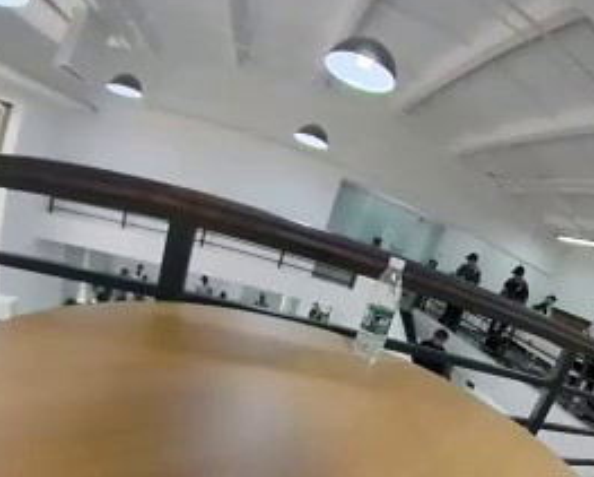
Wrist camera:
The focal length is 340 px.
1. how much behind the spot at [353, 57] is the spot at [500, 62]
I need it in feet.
4.7 feet, approximately.
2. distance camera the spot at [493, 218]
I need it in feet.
Roughly 21.4 feet.
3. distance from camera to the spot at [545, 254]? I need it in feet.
Estimated at 21.0 feet.
